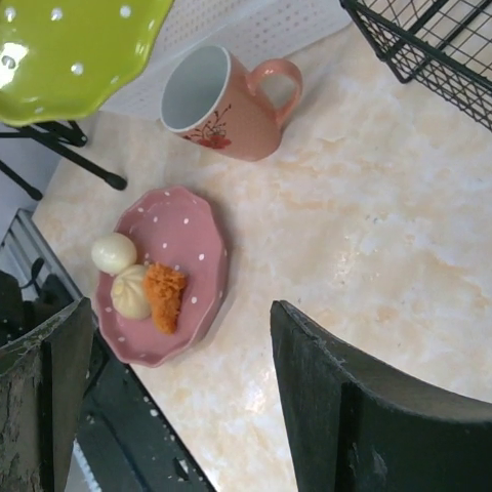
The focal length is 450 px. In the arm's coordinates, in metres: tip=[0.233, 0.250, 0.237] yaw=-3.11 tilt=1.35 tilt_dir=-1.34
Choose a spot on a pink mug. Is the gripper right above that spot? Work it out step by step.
Pink mug: pixel (218, 112)
Spot straight below the gripper: (404, 375)
Offset right in the image ≈ -0.072 m
Offset up in the image ≈ 0.199 m
Image right, in the arm's axes = (cos(yaw), sin(yaw)) = (cos(-3.11), sin(-3.11)) = (-1.000, -0.032)
Image up, in the arm's axes = (-sin(yaw), cos(yaw)) = (0.032, -1.000)
Move = offset right × image right + offset up × image up = -0.072 × (-1.000, -0.032) + 0.199 × (0.032, -1.000) = (0.078, -0.197) m
Goal = tip + move = (0.233, 0.250) + (0.078, -0.197) = (0.311, 0.053) m
Distance to move = √(0.078² + (-0.197)²) = 0.212 m
Lined up (within 0.02 m)? 0.212 ≥ 0.02, so no
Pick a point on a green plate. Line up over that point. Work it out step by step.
Green plate: pixel (49, 55)
Spot straight below the gripper: (404, 375)
Offset right in the image ≈ -0.125 m
Offset up in the image ≈ 0.203 m
Image right, in the arm's axes = (cos(yaw), sin(yaw)) = (cos(-3.11), sin(-3.11)) = (-1.000, -0.032)
Image up, in the arm's axes = (-sin(yaw), cos(yaw)) = (0.032, -1.000)
Move = offset right × image right + offset up × image up = -0.125 × (-1.000, -0.032) + 0.203 × (0.032, -1.000) = (0.131, -0.199) m
Goal = tip + move = (0.233, 0.250) + (0.131, -0.199) = (0.364, 0.051) m
Distance to move = √(0.131² + (-0.199)²) = 0.238 m
Lined up already (within 0.02 m)? 0.238 ≥ 0.02, so no
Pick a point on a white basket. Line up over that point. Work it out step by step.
White basket: pixel (263, 30)
Spot straight below the gripper: (404, 375)
Offset right in the image ≈ -0.036 m
Offset up in the image ≈ 0.282 m
Image right, in the arm's axes = (cos(yaw), sin(yaw)) = (cos(-3.11), sin(-3.11)) = (-1.000, -0.032)
Image up, in the arm's axes = (-sin(yaw), cos(yaw)) = (0.032, -1.000)
Move = offset right × image right + offset up × image up = -0.036 × (-1.000, -0.032) + 0.282 × (0.032, -1.000) = (0.045, -0.281) m
Goal = tip + move = (0.233, 0.250) + (0.045, -0.281) = (0.278, -0.031) m
Distance to move = √(0.045² + (-0.281)²) = 0.285 m
Lined up already (within 0.02 m)? 0.285 ≥ 0.02, so no
